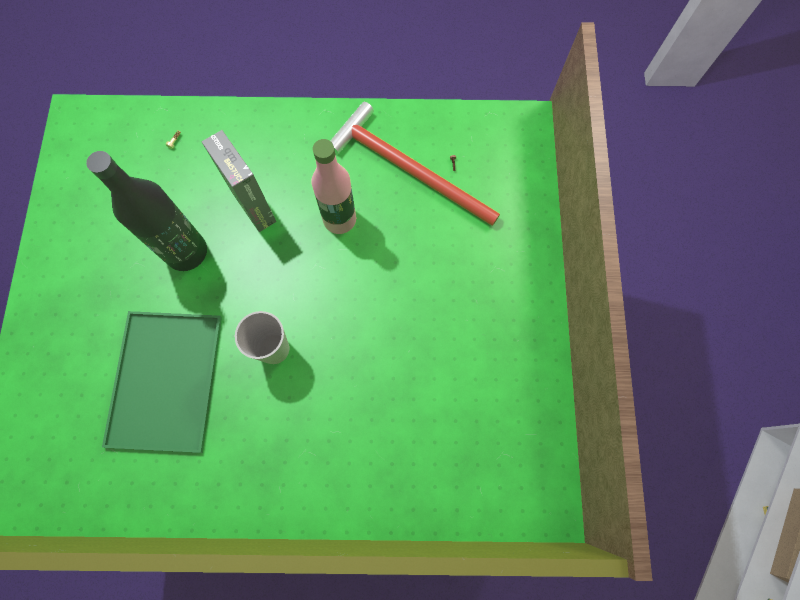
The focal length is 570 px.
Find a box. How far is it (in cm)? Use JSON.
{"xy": [239, 180], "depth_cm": 84.1}
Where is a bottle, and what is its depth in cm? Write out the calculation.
Pixel: (332, 189)
Endpoints: (313, 190), (350, 182)
Size in the image = √((350 - 313)² + (190 - 182)²) = 38 px
Actual size ≈ 5.8 cm
Depth = focal length · actual size / size in the image = 570 · 5.8 / 38 = 87.0 cm
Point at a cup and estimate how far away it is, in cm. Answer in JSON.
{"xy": [262, 338], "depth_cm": 93.4}
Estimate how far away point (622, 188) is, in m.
2.035
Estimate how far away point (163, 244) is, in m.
0.868
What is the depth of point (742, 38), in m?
2.224
